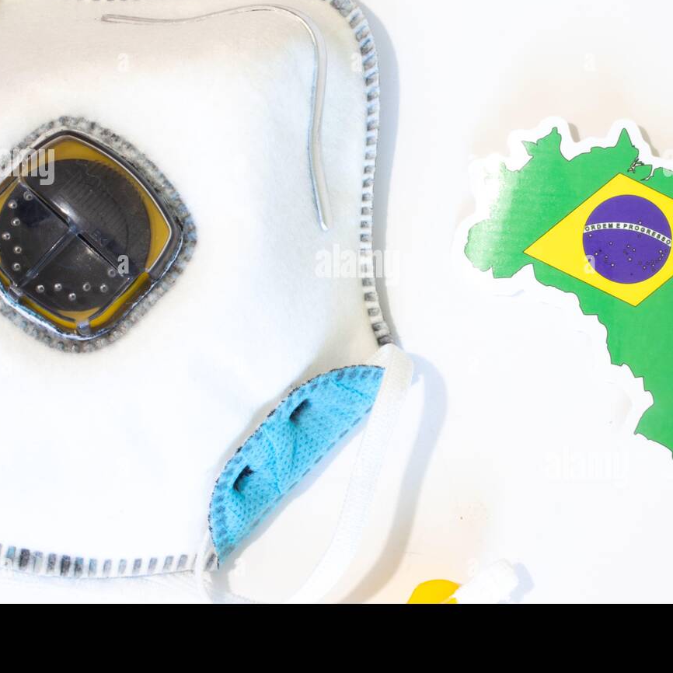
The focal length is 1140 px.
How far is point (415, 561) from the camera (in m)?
0.282
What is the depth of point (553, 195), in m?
0.280
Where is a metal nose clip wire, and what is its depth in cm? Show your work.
Position in the image: (315, 88)
Edge pixels: (216, 13), (329, 223)
Span in pixels = sqrt((329 - 216)^2 + (223 - 13)^2) = 238 px
True span: about 5.4 cm
Distance = focal length * true span / span in pixels = 1140 * 5.4 / 238 = 25.9 cm
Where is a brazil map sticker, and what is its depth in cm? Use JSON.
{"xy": [626, 256], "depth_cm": 27.9}
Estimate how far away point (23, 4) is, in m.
0.263
